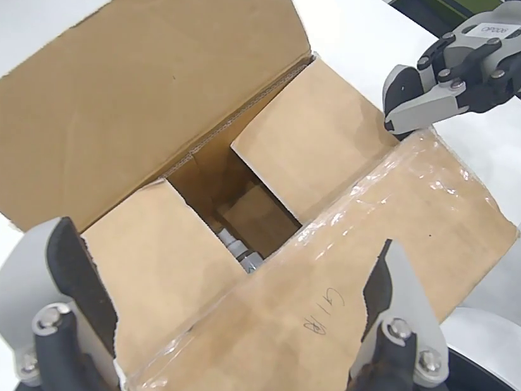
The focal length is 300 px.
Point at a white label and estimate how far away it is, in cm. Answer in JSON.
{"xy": [486, 31], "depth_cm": 20.8}
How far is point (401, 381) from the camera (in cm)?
7.2
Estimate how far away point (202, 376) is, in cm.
20.8
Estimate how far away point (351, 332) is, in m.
0.211
